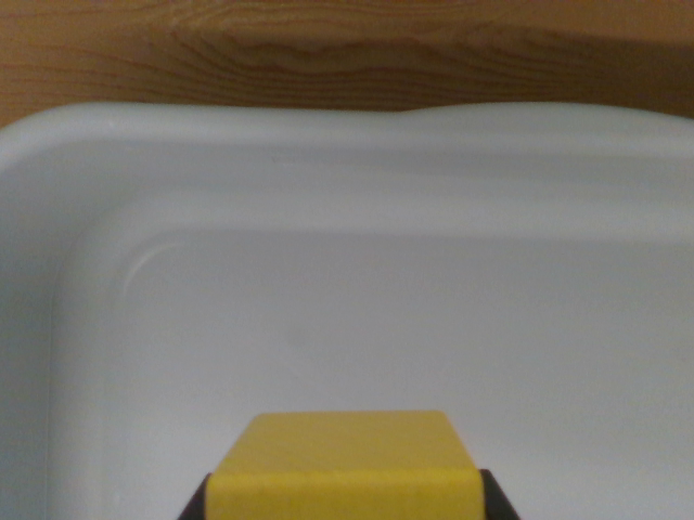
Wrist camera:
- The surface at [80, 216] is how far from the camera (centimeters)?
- 39.4 centimeters
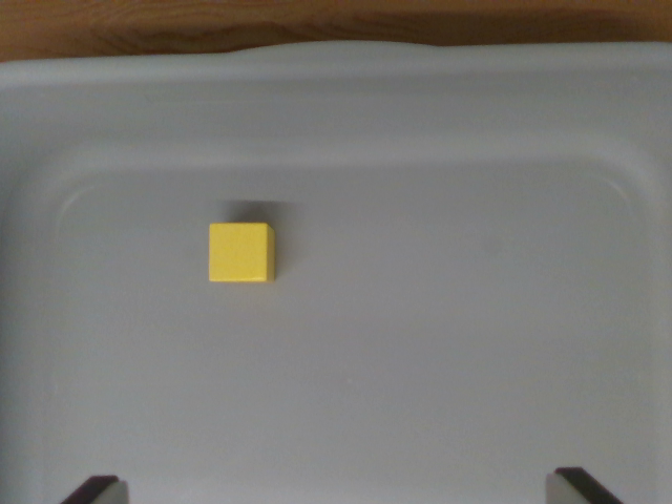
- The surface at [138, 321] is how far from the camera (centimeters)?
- 52.6 centimeters
